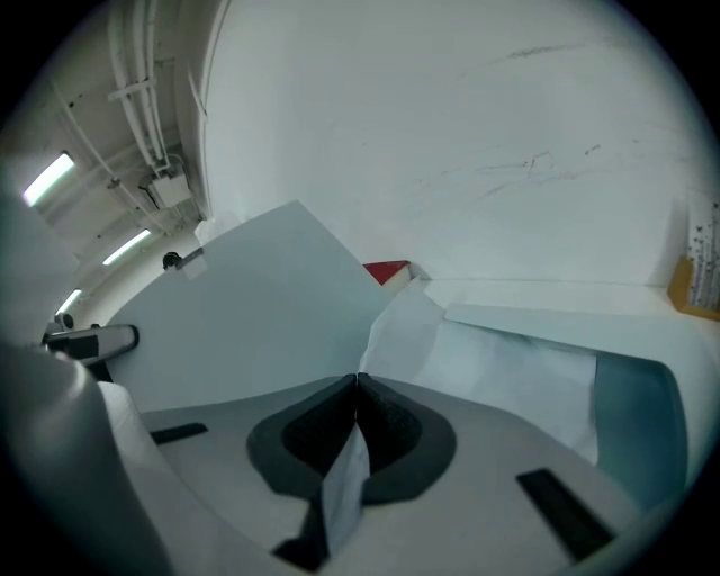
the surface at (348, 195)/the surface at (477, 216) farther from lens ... The surface at (348, 195).
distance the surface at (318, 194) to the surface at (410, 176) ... 254 millimeters.
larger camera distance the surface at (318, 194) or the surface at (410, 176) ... The surface at (318, 194).
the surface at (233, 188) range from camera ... 823 millimeters.
